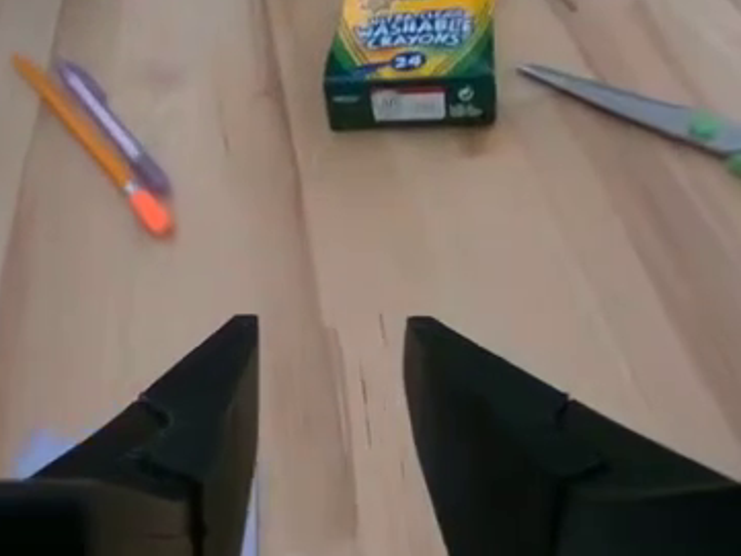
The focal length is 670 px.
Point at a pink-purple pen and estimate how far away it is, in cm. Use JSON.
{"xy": [72, 78], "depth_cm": 37.1}
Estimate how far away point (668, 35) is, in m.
0.291
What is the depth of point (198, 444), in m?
0.064
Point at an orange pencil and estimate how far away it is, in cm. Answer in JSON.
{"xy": [150, 212], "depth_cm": 28.9}
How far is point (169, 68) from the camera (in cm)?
36.4
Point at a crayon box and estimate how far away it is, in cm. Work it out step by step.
Position in the image: (411, 58)
Opposite edges: (335, 36), (491, 36)
Size in pixels = 491 - 335 = 156 px
True size ≈ 6.8 cm
Distance = focal length × true size / size in pixels = 670 × 6.8 / 156 = 29.2 cm
